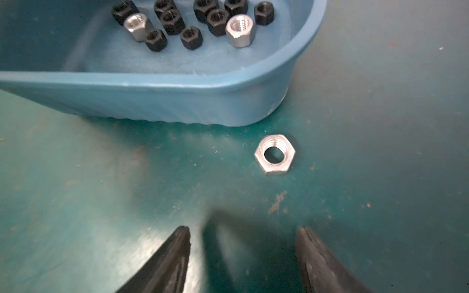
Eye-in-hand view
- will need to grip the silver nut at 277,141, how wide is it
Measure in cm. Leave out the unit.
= 2.5
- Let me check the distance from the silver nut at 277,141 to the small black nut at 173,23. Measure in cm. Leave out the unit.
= 15.7
